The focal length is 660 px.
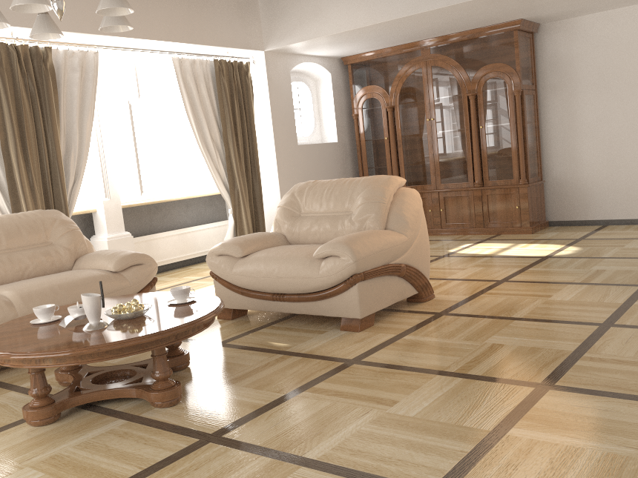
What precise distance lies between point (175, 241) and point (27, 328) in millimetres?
4151

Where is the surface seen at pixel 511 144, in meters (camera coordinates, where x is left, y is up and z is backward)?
(-2.13, 1.05, -7.24)

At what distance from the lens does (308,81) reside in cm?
832

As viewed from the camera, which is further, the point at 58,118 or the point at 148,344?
the point at 58,118

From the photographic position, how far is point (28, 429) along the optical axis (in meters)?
2.94

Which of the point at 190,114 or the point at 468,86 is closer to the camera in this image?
the point at 190,114

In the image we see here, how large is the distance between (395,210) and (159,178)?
150 inches

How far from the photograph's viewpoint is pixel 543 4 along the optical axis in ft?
20.6

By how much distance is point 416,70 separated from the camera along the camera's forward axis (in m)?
7.81

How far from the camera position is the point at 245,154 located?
7.25 m

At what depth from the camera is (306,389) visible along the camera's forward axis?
3.07 metres

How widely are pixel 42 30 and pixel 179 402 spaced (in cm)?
194

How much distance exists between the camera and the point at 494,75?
7.23 metres

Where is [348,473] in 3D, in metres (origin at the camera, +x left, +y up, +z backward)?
(-0.10, -0.79, -2.21)

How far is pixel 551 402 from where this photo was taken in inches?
103

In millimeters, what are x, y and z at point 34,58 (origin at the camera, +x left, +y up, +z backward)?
(2296, 1455, -5345)

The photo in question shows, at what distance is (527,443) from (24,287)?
3.07 metres

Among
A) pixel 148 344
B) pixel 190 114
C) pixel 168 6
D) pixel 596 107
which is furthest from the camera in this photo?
pixel 596 107

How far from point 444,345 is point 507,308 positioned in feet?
2.71

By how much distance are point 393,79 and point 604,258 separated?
3643 millimetres

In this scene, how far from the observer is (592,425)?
93.4 inches

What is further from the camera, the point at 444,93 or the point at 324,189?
the point at 444,93

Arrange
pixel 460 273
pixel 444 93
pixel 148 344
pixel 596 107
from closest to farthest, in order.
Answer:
pixel 148 344 < pixel 460 273 < pixel 596 107 < pixel 444 93
